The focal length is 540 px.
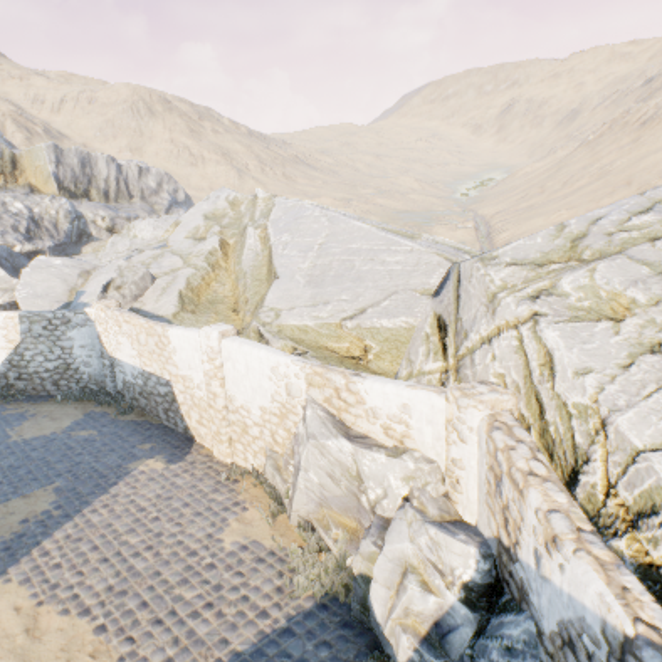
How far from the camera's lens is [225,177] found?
241 feet

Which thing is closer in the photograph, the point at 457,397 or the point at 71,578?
the point at 457,397

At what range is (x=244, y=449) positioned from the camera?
1209 centimetres

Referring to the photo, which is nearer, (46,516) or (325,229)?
(46,516)

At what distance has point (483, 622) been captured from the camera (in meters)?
6.58

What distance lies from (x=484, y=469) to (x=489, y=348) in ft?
7.81

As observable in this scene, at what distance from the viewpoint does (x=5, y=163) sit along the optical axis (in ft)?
114

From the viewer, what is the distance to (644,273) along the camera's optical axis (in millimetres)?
8849

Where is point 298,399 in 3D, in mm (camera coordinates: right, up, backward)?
(-691, -1315, -10343)

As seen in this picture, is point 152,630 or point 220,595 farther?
point 220,595

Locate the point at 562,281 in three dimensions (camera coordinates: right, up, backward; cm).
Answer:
(346, 75, -892)

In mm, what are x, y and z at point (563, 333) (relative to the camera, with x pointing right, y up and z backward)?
(3168, -44, -8099)

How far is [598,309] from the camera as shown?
337 inches

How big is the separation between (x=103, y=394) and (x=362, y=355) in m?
9.26

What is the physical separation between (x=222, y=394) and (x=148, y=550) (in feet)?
12.5

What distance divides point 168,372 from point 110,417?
3127mm

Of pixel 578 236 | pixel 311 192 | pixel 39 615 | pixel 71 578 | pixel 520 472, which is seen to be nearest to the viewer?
pixel 520 472

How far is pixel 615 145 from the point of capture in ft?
232

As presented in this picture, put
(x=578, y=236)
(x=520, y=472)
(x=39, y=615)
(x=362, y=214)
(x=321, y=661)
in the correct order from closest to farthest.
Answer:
(x=520, y=472), (x=321, y=661), (x=39, y=615), (x=578, y=236), (x=362, y=214)

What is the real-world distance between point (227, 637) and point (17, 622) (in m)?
3.39

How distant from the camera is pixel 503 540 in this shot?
6.64 m

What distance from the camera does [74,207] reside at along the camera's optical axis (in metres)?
32.4

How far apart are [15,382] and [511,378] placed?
1666 cm
